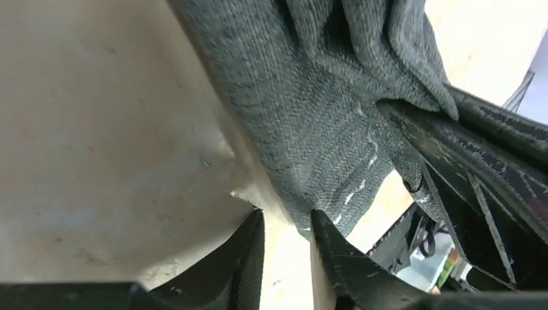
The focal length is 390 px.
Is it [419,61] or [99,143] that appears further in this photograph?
[419,61]

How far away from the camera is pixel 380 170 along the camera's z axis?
0.193m

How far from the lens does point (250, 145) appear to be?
127 mm

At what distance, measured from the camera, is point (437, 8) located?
19.5 cm

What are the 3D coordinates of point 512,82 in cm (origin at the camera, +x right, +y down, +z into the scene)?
(31.4, -9.6, 49.6)

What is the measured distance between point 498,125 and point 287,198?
0.075 metres

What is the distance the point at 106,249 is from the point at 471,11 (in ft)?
0.805

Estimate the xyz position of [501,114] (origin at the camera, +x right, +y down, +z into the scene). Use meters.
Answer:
(0.067, -0.012, 0.111)

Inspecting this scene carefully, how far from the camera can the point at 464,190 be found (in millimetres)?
134

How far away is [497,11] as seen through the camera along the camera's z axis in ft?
0.931

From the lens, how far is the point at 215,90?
0.105 m

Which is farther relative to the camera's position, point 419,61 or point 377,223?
point 377,223

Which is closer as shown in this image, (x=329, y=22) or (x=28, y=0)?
(x=28, y=0)

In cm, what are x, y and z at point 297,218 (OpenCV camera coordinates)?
(1.0, 2.7, 15.9)

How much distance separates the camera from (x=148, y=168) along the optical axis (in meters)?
0.099

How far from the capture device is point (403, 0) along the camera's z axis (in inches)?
3.75

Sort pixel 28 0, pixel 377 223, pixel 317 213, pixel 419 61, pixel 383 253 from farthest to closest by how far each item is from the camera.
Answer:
1. pixel 383 253
2. pixel 377 223
3. pixel 317 213
4. pixel 419 61
5. pixel 28 0

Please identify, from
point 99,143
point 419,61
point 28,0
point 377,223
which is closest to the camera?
point 28,0

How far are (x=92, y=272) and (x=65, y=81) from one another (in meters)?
0.052

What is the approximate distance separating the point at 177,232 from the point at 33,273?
0.133 feet

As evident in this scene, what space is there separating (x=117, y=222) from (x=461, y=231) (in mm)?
122

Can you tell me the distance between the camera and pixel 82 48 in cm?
7.4

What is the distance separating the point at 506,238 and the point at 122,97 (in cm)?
12.4
